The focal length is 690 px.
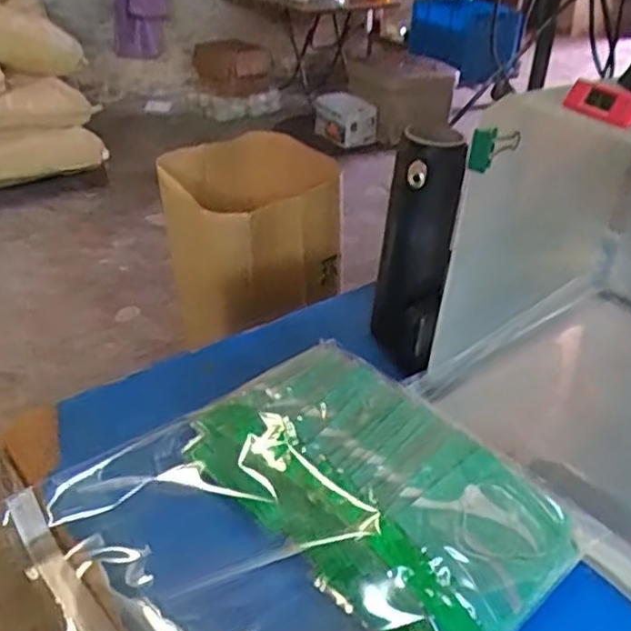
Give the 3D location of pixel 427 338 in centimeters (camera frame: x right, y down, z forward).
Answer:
(10.1, 2.1, 62.0)

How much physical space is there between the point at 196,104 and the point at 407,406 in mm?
2151

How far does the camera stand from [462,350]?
25.59 inches

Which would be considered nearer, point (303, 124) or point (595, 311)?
point (595, 311)

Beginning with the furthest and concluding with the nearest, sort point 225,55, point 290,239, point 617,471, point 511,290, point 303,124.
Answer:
point 303,124
point 225,55
point 290,239
point 511,290
point 617,471

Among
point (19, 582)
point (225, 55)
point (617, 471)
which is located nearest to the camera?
point (617, 471)

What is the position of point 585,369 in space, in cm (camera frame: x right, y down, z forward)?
(26.2, 5.3, 67.2)

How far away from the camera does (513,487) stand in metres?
0.485

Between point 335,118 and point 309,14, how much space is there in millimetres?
385

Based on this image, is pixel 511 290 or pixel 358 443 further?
pixel 511 290

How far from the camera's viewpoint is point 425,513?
453 millimetres

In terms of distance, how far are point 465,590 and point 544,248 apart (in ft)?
1.321

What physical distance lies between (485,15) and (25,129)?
1718 millimetres

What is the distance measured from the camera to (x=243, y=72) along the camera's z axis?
239.6 centimetres

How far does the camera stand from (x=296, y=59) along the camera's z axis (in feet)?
8.618

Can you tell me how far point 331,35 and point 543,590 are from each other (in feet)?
8.179

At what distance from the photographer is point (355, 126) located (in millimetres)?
2435

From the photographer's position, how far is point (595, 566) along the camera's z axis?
478 mm

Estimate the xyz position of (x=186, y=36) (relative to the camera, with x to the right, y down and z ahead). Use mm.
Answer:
(-406, -878, 2174)

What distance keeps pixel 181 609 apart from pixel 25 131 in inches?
82.75

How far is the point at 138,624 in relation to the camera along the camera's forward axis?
438mm

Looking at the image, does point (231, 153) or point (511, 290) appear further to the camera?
point (231, 153)

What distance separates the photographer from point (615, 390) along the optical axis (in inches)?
26.18
